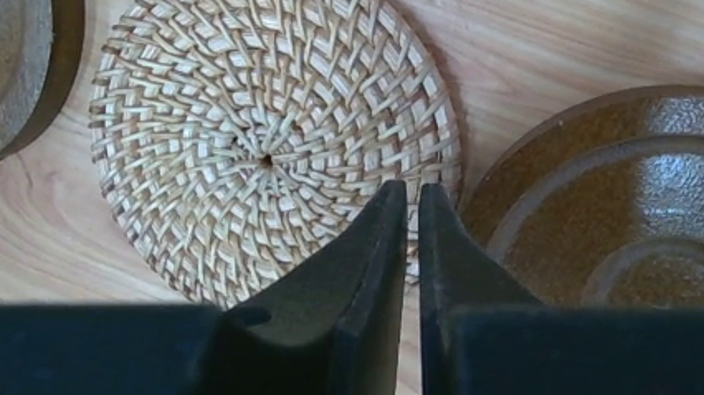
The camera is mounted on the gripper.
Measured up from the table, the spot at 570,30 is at 0.0 centimeters.
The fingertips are 1.6 centimeters off the table.
